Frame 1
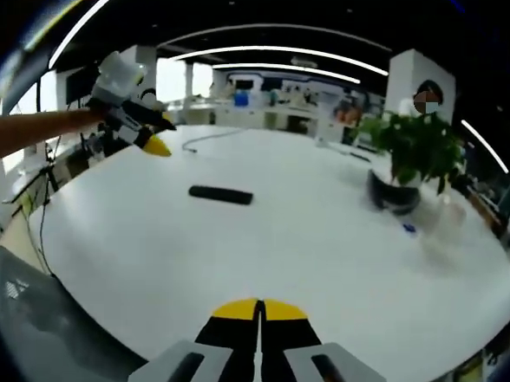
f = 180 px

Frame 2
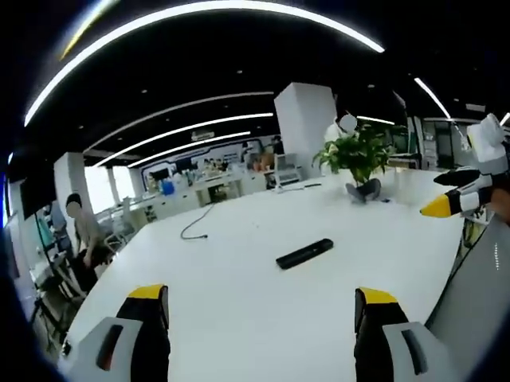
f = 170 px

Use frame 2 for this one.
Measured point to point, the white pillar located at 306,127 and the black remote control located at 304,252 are 2.90 meters apart.
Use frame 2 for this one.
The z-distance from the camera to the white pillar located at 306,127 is 2.76 meters.
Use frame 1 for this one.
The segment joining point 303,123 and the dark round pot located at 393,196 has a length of 3.18 meters.
